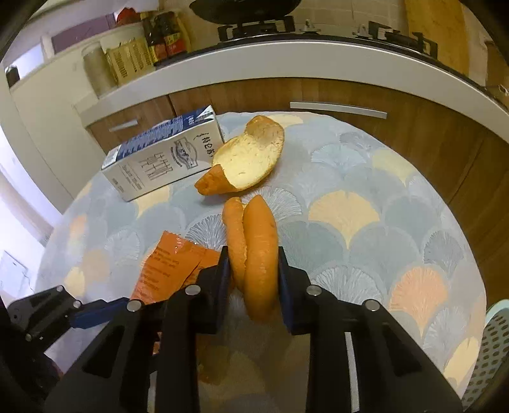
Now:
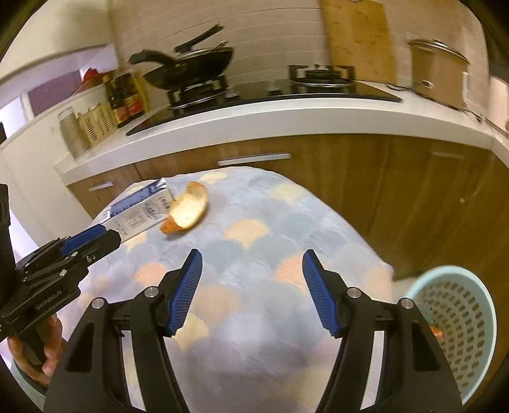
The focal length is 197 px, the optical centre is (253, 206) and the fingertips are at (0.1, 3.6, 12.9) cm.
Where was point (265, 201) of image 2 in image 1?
[368, 169]
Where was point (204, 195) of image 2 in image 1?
[277, 139]
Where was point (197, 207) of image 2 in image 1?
[262, 157]
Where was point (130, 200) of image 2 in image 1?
[152, 135]
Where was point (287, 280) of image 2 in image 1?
[403, 308]
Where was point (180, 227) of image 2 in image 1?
[231, 187]
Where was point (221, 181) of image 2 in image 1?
[296, 127]
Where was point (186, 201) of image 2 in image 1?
[243, 147]
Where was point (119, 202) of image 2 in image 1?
[135, 138]
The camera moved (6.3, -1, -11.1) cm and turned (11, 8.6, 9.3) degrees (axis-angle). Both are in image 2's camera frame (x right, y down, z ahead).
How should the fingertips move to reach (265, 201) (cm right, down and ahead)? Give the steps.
In image 1: (368, 169)
Lens distortion: too large to triangulate
Depth: about 29.7 cm
Right of the camera = (x - centre x) * depth / focal length = (265 - 253) * 29.7 / 197 = 1.8 cm
Down from the camera = (y - centre y) * depth / focal length = (201 - 206) * 29.7 / 197 = -0.8 cm
From the fingertips = (right, down, depth) - fingertips = (1.8, -0.8, 29.7) - (0.1, 3.6, 12.9) = (1.7, -4.4, 16.8) cm
Between the fingers? no
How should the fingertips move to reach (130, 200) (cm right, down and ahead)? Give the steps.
In image 1: (152, 135)
Lens distortion: too large to triangulate
Depth: about 27.0 cm
Right of the camera: about -19.8 cm
Down from the camera: about -1.0 cm
From the fingertips = (right, down, depth) - fingertips = (-19.8, -1.0, 27.0) - (0.1, 3.6, 12.9) = (-19.9, -4.6, 14.1) cm
Between the fingers? no
